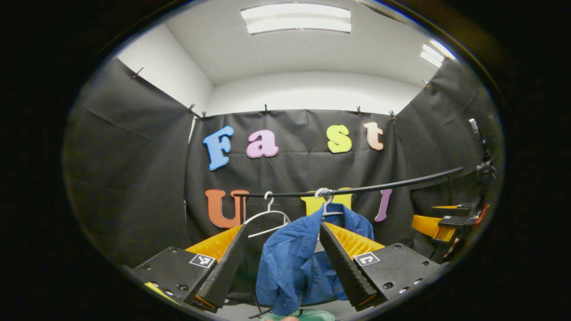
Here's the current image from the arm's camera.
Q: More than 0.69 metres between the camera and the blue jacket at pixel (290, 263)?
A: no
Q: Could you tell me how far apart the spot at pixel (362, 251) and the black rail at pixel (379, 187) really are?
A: approximately 0.297 metres
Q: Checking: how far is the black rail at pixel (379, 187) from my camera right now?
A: approximately 0.310 metres
